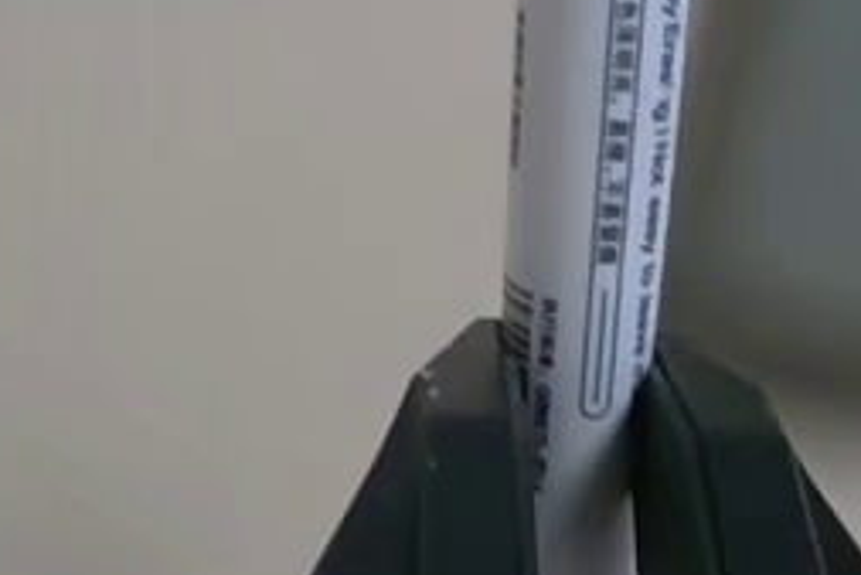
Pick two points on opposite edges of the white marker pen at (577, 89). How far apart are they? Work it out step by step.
Physical span: about 1.3 cm
Opposite edges: (515, 87), (678, 94)
Span in pixels = sqrt((678 - 515)^2 + (94 - 87)^2) = 163 px
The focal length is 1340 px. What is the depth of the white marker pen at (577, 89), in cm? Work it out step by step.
Distance = focal length * physical span / span in pixels = 1340 * 1.3 / 163 = 10.7 cm
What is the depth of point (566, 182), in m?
0.109
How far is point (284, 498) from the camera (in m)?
0.267
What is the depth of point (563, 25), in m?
0.104
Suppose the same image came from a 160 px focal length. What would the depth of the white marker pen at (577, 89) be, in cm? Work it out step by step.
Distance = focal length * physical span / span in pixels = 160 * 1.3 / 163 = 1.3 cm
